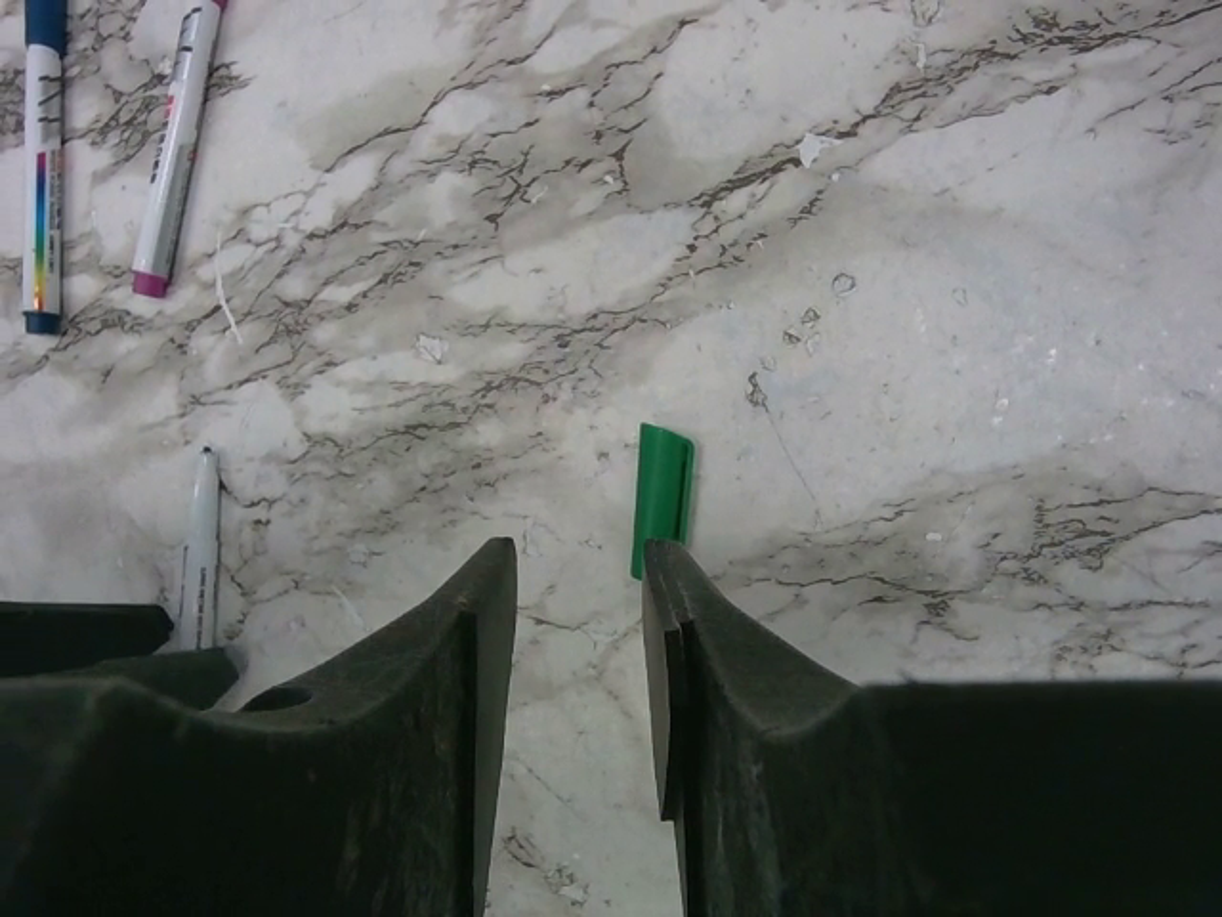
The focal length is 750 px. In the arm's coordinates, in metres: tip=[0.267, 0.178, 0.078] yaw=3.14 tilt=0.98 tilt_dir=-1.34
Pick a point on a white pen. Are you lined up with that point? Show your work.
White pen: pixel (201, 554)
Where the gripper would land if lowered straight down: (660, 539)
Offset right in the picture ~ -0.158 m
Offset up in the picture ~ -0.006 m
Picture right, in the arm's axes = (cos(yaw), sin(yaw)) = (cos(3.14), sin(3.14)) = (-1.000, 0.002)
Picture up, in the arm's axes = (-sin(yaw), cos(yaw)) = (-0.002, -1.000)
Move = offset right * picture right + offset up * picture up = -0.158 * (-1.000, 0.002) + (-0.006) * (-0.002, -1.000) = (0.158, 0.006) m
Goal = tip + move = (0.267, 0.178) + (0.158, 0.006) = (0.425, 0.184) m
Length of the move = sqrt(0.158**2 + 0.006**2) = 0.158 m
Lined up (within 0.02 m)? 0.158 >= 0.02, so no
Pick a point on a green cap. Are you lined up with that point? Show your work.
Green cap: pixel (669, 453)
Where the gripper would land if lowered straight down: (660, 539)
Offset right in the picture ~ 0.006 m
Offset up in the picture ~ 0.023 m
Picture right, in the arm's axes = (cos(yaw), sin(yaw)) = (cos(3.14), sin(3.14)) = (-1.000, 0.002)
Picture up, in the arm's axes = (-sin(yaw), cos(yaw)) = (-0.002, -1.000)
Move = offset right * picture right + offset up * picture up = 0.006 * (-1.000, 0.002) + 0.023 * (-0.002, -1.000) = (-0.006, -0.023) m
Goal = tip + move = (0.267, 0.178) + (-0.006, -0.023) = (0.261, 0.155) m
Length of the move = sqrt((-0.006)**2 + (-0.023)**2) = 0.024 m
Lined up (within 0.02 m)? 0.024 >= 0.02, so no
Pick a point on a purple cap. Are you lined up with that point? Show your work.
Purple cap: pixel (146, 285)
Where the gripper would land if lowered straight down: (660, 539)
Offset right in the picture ~ -0.173 m
Offset up in the picture ~ 0.084 m
Picture right, in the arm's axes = (cos(yaw), sin(yaw)) = (cos(3.14), sin(3.14)) = (-1.000, 0.002)
Picture up, in the arm's axes = (-sin(yaw), cos(yaw)) = (-0.002, -1.000)
Move = offset right * picture right + offset up * picture up = -0.173 * (-1.000, 0.002) + 0.084 * (-0.002, -1.000) = (0.173, -0.084) m
Goal = tip + move = (0.267, 0.178) + (0.173, -0.084) = (0.440, 0.094) m
Length of the move = sqrt(0.173**2 + (-0.084)**2) = 0.192 m
Lined up (within 0.02 m)? 0.192 >= 0.02, so no
